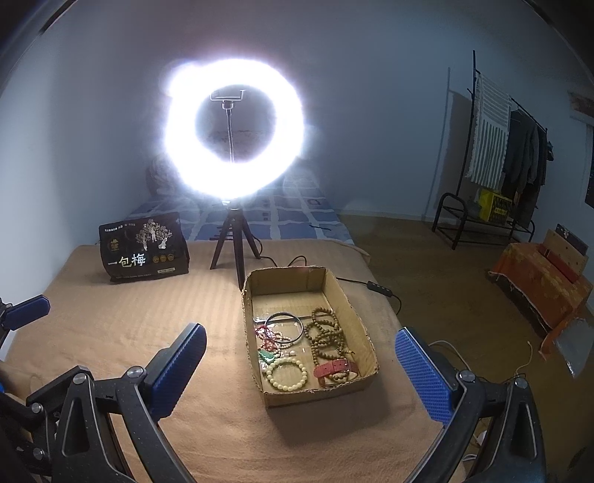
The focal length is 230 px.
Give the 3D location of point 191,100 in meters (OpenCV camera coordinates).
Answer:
(-0.206, -0.303, 0.326)

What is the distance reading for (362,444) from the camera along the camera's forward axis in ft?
0.74

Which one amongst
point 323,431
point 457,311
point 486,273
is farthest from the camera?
point 486,273

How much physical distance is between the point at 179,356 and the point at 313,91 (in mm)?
1777

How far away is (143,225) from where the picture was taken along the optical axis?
17.59 inches

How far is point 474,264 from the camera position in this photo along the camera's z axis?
1.34m

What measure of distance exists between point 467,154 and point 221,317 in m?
1.99

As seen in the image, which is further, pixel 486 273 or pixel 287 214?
pixel 486 273

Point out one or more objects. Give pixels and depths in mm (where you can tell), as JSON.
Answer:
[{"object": "bangle", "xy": [284, 327]}, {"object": "printed bag", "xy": [143, 247], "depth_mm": 463}, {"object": "bed", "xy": [130, 327], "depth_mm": 355}, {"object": "jewelry", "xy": [316, 342], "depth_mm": 364}, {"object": "clothes rack", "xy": [474, 85]}, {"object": "cardboard box", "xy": [286, 277], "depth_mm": 471}]

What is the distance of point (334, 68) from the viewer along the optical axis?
4.042ft

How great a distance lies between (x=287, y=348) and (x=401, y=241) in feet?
4.71

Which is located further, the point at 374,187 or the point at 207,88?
the point at 374,187

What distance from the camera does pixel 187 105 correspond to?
0.33m

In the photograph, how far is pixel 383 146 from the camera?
5.226 feet

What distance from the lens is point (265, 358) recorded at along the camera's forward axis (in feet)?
1.10

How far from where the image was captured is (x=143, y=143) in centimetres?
91.9

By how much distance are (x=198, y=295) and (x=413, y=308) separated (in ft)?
3.03

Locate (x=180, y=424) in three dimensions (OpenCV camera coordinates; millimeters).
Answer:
(-167, 234, 227)
